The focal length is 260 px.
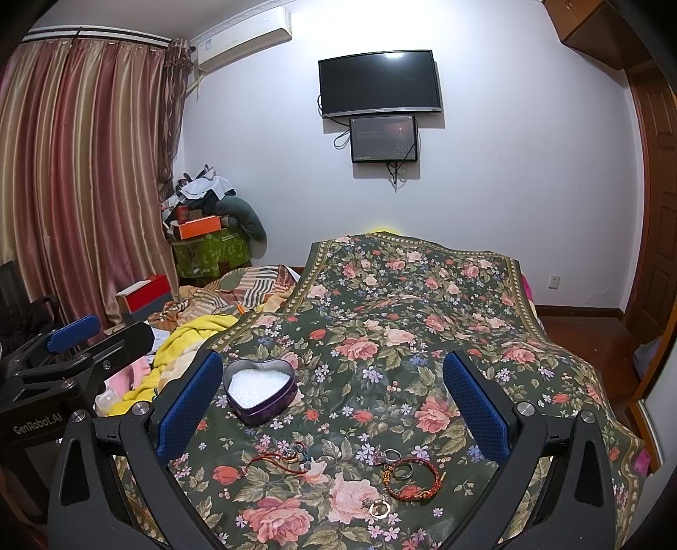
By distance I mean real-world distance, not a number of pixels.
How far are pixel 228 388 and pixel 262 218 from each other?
1.709 meters

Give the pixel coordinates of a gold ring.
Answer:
(380,509)

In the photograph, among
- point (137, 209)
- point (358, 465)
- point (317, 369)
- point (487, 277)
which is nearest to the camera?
point (358, 465)

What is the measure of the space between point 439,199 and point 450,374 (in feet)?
5.113

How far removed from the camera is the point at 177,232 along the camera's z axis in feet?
5.071

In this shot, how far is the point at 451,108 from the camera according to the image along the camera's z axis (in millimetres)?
1192

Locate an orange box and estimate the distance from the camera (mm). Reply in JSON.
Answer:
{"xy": [203, 226], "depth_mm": 1516}

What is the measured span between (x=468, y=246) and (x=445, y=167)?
20.07 inches

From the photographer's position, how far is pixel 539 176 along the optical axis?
44.52 inches

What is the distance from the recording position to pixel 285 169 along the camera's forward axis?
5.522 feet

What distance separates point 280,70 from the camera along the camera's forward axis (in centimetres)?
140.8

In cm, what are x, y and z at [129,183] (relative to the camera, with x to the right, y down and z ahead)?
(-143.9, -69.0, 137.0)

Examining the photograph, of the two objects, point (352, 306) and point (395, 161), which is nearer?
point (352, 306)

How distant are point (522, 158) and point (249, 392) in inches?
69.36

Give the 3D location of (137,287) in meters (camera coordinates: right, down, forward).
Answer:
(-0.918, 0.037, 1.004)

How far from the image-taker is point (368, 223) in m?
1.647

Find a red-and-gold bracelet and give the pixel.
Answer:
(413,478)

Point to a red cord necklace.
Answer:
[282,459]

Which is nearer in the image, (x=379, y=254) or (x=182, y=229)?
(x=379, y=254)

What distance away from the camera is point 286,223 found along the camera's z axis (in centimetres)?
182.8

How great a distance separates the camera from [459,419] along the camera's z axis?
24.5cm
